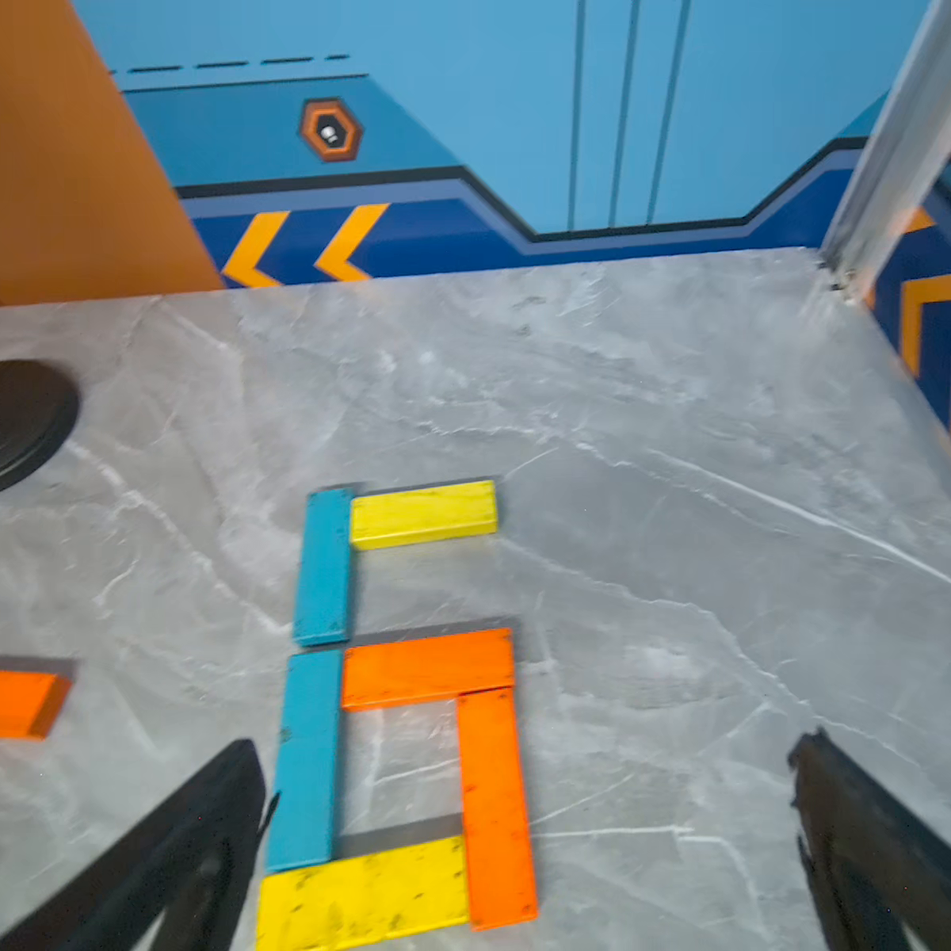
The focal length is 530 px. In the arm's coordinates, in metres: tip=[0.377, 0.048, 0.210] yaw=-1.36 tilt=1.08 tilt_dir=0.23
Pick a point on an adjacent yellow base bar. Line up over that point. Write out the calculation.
Adjacent yellow base bar: pixel (353, 903)
Where the gripper would land: (542, 835)
Gap right in the image ≈ -0.082 m
Gap up in the image ≈ -0.024 m
Image right, in the arm's axes = (cos(yaw), sin(yaw)) = (cos(-1.36), sin(-1.36)) = (0.209, -0.978)
Image up, in the arm's axes = (-sin(yaw), cos(yaw)) = (0.978, 0.209)
Move = gap right · image right + gap up · image up = -0.082 · (0.209, -0.978) + (-0.024) · (0.978, 0.209) = (-0.041, 0.075) m
Target = tip + move = (0.377, 0.048) + (-0.041, 0.075) = (0.336, 0.123) m
Length of the move = √((-0.041)² + 0.075²) = 0.085 m
Already lined up (within 0.02 m)? 0.085 ≥ 0.02, so no
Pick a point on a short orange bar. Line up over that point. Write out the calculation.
Short orange bar: pixel (4, 704)
Where the gripper would land: (542, 835)
Gap right in the image ≈ -0.282 m
Gap up in the image ≈ 0.049 m
Image right, in the arm's axes = (cos(yaw), sin(yaw)) = (cos(-1.36), sin(-1.36)) = (0.209, -0.978)
Image up, in the arm's axes = (-sin(yaw), cos(yaw)) = (0.978, 0.209)
Move = gap right · image right + gap up · image up = -0.282 · (0.209, -0.978) + 0.049 · (0.978, 0.209) = (-0.011, 0.286) m
Target = tip + move = (0.377, 0.048) + (-0.011, 0.286) = (0.366, 0.334) m
Length of the move = √((-0.011)² + 0.286²) = 0.286 m
Already lined up (within 0.02 m)? 0.286 ≥ 0.02, so no
